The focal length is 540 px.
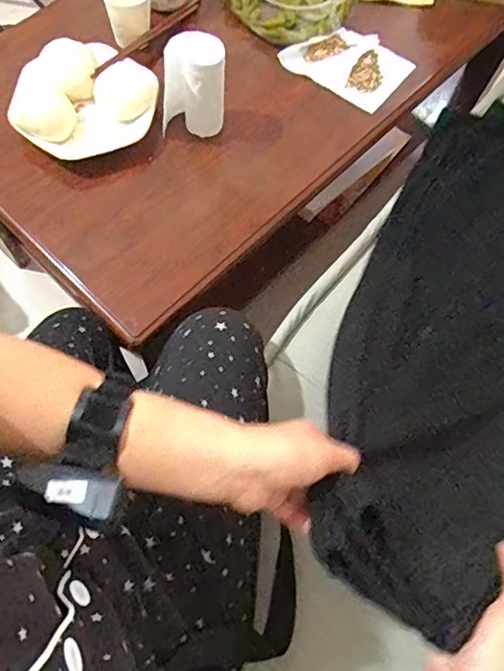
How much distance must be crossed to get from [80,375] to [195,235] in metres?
0.383

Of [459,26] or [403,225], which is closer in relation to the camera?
[403,225]

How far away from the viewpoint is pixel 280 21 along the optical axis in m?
0.831

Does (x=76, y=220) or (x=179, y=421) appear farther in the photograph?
(x=76, y=220)

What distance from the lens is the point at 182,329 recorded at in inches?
24.53

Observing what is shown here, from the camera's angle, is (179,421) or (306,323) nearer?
(179,421)

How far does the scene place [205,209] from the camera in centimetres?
72.0

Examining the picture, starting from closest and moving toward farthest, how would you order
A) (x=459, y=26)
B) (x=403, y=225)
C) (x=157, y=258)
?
(x=157, y=258), (x=403, y=225), (x=459, y=26)

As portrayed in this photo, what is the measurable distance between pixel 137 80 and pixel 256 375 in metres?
0.453

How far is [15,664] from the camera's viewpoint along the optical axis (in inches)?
8.03

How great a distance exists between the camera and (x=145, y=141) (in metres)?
0.730

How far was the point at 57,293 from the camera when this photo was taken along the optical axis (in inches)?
49.59

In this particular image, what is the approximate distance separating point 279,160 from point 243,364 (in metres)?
0.323

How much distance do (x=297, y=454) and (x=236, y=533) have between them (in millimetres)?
203

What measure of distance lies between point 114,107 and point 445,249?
0.499m

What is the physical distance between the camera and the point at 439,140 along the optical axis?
0.826 metres

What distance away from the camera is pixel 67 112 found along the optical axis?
0.722 meters

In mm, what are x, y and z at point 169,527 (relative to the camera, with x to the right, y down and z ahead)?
(-78, 179, 505)

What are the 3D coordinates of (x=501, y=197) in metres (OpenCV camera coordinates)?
(0.352, -0.196, 0.781)

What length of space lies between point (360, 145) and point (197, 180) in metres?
0.241

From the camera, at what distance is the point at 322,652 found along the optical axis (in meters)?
0.628

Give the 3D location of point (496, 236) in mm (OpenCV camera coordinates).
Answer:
(338, -138, 765)

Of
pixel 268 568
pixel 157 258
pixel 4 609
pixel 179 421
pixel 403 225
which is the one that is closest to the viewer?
pixel 4 609
